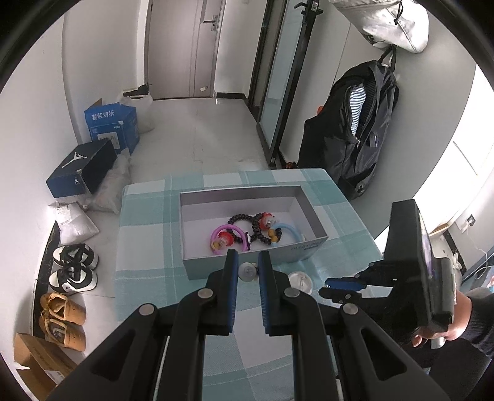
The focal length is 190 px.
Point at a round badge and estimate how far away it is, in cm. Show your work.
Position in the image: (248, 271)
Endpoints: (248, 262), (248, 282)
Apparent size = 282 - 262 = 20 px
Physical size: about 1.5 cm
Distance = focal length * physical size / apparent size = 190 * 1.5 / 20 = 14.2 cm
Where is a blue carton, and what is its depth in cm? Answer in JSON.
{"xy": [111, 125], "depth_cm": 83.8}
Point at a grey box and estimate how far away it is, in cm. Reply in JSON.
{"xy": [247, 193], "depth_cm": 27.0}
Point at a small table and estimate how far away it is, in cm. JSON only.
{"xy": [145, 216], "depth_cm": 27.4}
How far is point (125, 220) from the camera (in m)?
0.26
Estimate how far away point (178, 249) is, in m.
0.25
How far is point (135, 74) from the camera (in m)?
1.41
